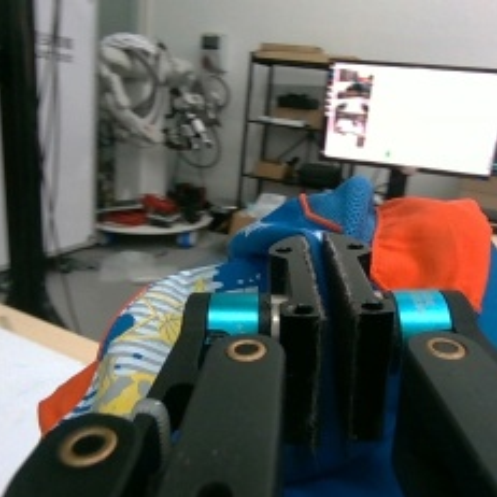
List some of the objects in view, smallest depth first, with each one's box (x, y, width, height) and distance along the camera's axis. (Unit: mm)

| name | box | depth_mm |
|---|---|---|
| cardboard box | [228, 211, 28, 26] | 2707 |
| cardboard box | [254, 43, 101, 22] | 2959 |
| cardboard box | [271, 108, 54, 21] | 3030 |
| cardboard box | [254, 161, 36, 20] | 3170 |
| metal shelving rack | [237, 52, 92, 155] | 3301 |

